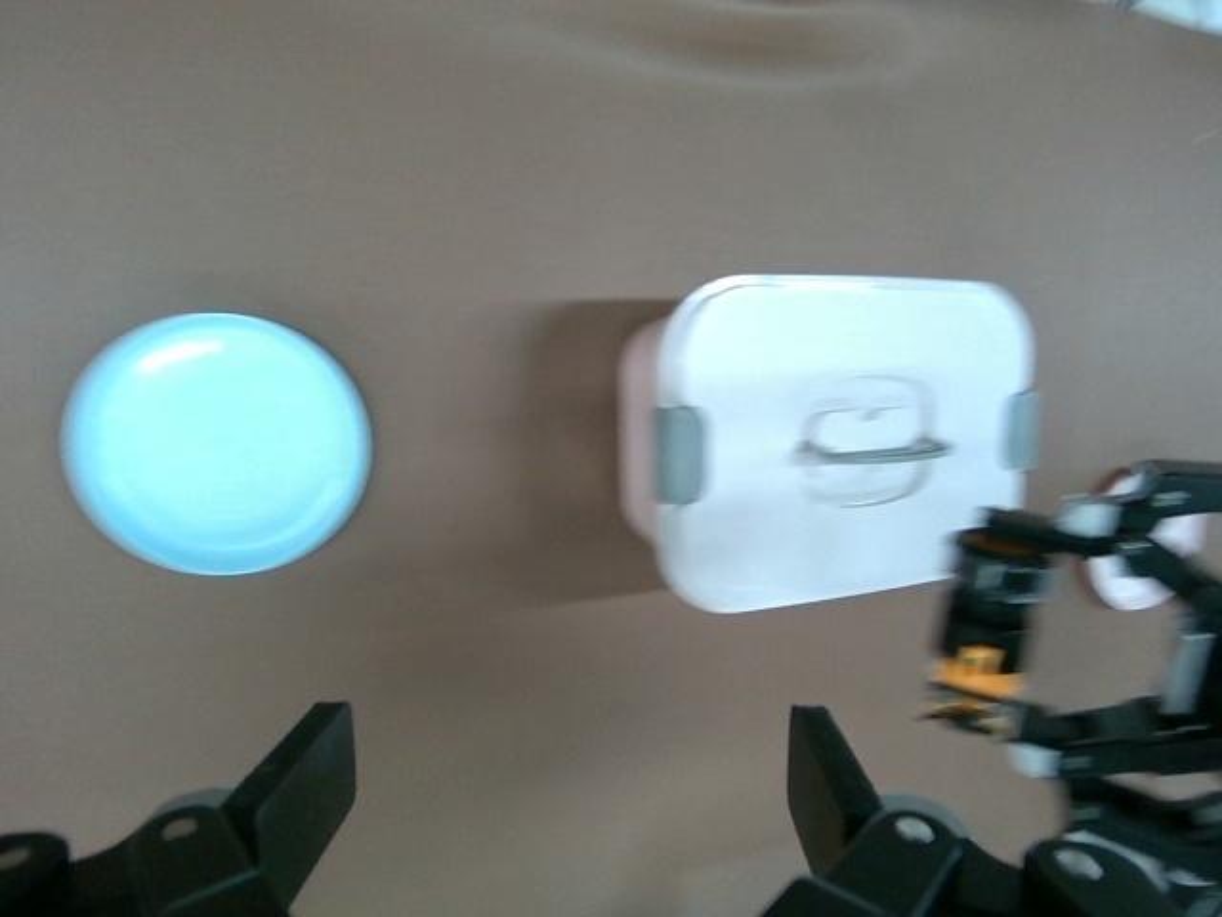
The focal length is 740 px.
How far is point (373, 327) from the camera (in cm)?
56.0
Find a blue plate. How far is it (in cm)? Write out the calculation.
Position in the image: (214, 440)
Edges: (216, 314), (216, 574)
Apparent size = 574 - 314 = 260 px
True size ≈ 18.5 cm
Depth = focal length × true size / apparent size = 740 × 18.5 / 260 = 52.7 cm
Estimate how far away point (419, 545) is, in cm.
59.6
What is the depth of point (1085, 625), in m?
0.908
